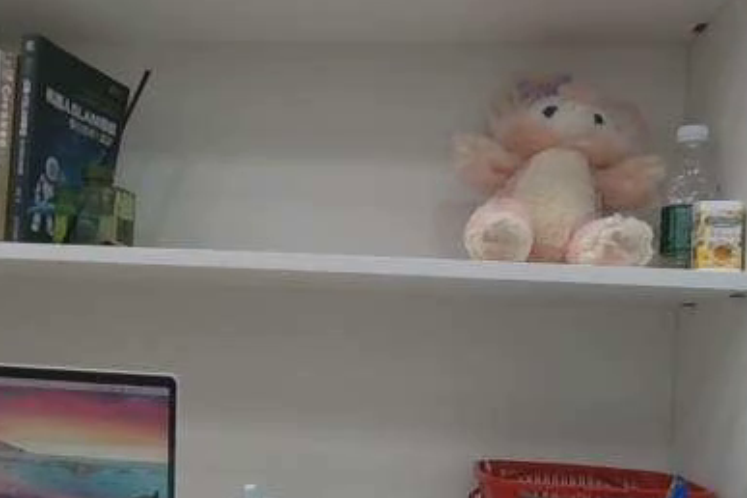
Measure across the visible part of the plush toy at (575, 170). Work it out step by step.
Actual size ≈ 23.0 cm
Edge pixels: (458, 170), (663, 170)
Size in the image = 663 − 458 = 205 px
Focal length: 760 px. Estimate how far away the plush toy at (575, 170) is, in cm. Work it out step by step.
Distance from the camera = focal length × actual size / size in the image = 760 × 23.0 / 205 = 85.3 cm
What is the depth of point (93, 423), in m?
0.738
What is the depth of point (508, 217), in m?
0.783
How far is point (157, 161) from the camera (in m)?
1.067
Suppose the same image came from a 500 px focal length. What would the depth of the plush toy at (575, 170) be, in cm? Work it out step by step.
Distance from the camera = focal length × actual size / size in the image = 500 × 23.0 / 205 = 56.1 cm
